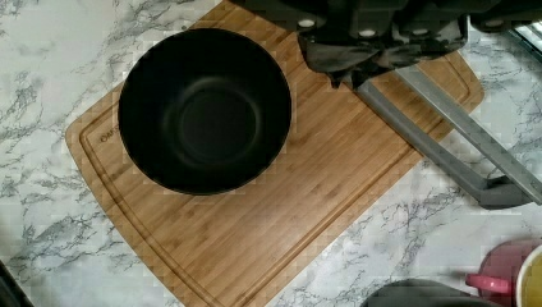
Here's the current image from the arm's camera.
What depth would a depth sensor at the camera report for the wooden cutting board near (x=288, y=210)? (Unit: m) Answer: 0.429
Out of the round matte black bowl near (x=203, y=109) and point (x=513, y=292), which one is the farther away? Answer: round matte black bowl near (x=203, y=109)
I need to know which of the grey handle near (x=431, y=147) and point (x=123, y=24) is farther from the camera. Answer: point (x=123, y=24)
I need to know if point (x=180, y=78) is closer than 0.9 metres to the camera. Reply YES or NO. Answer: YES
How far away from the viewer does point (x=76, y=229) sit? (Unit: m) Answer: 0.448
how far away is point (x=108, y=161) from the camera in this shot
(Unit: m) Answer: 0.442
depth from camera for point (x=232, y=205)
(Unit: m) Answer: 0.431
